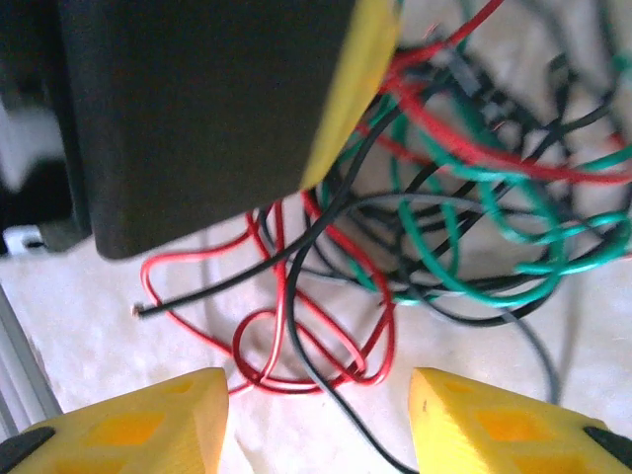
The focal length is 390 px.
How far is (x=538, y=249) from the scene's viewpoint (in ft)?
0.45

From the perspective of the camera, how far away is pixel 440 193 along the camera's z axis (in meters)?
0.15

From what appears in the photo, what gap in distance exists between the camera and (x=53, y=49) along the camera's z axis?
0.04 m

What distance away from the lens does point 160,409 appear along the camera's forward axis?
7.0cm

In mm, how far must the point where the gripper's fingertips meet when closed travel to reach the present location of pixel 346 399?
71

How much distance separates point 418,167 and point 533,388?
90 millimetres

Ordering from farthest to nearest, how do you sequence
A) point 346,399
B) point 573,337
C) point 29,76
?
1. point 346,399
2. point 573,337
3. point 29,76

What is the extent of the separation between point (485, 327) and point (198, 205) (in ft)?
0.38

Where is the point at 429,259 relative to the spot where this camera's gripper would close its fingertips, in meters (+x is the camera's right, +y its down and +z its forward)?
(0.037, -0.029, 0.036)

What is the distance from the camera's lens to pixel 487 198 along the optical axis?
0.400ft

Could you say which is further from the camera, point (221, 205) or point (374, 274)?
point (374, 274)

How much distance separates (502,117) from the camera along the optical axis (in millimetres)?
121

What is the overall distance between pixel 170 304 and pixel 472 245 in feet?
0.35

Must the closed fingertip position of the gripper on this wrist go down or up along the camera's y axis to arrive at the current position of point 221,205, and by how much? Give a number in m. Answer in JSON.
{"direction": "up", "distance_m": 0.041}

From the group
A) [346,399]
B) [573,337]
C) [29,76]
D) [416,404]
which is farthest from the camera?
[346,399]

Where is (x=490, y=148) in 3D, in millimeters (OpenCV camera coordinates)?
(56, -30, 124)

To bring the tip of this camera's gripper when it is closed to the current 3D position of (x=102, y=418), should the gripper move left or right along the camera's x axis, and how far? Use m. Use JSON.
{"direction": "left", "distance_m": 0.038}

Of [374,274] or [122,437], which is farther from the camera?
[374,274]

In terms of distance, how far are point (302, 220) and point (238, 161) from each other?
0.362 feet

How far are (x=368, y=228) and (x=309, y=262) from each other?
0.03 m

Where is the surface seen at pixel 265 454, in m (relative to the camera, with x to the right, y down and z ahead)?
(-0.022, 0.093, 0.167)

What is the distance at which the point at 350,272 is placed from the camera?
0.526 ft

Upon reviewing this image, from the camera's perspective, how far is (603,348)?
0.422 ft

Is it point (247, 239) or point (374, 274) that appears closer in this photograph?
point (374, 274)

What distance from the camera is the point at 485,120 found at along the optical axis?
0.12 m

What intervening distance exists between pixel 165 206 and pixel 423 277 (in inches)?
4.45

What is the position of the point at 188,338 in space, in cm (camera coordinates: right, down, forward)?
(-6.1, 4.6, 18.5)
